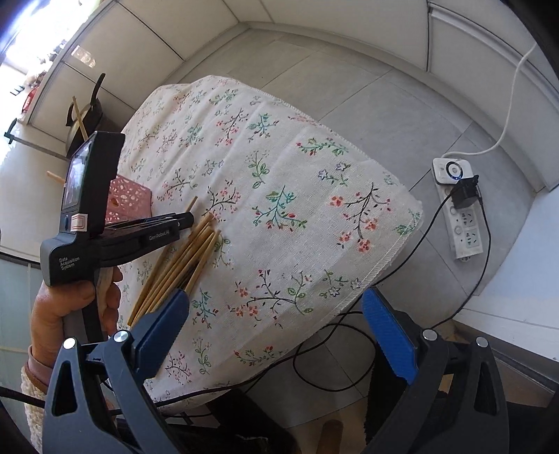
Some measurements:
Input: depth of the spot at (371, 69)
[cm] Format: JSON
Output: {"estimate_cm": 49.0}
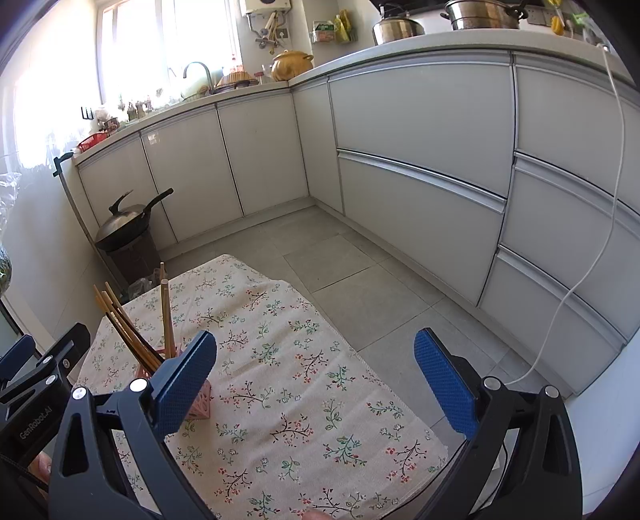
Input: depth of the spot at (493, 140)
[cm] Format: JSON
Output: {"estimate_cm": 36.5}
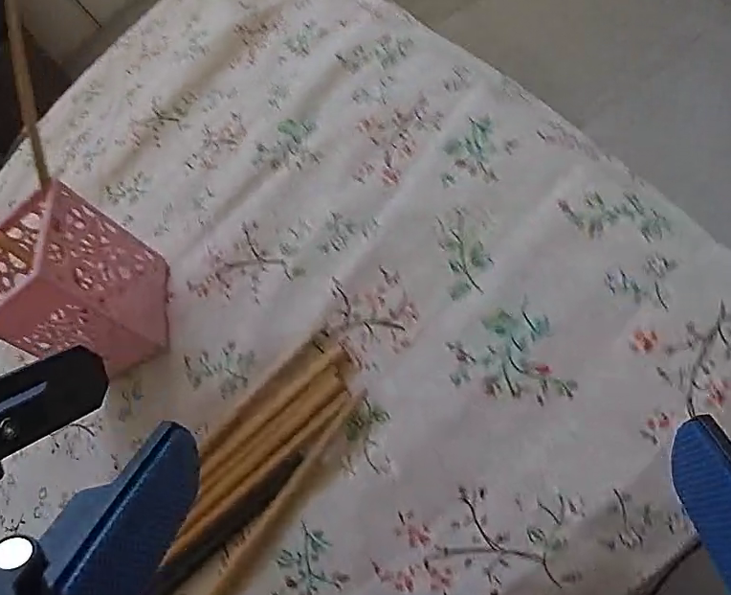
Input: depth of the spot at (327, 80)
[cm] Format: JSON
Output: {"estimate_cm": 37.1}
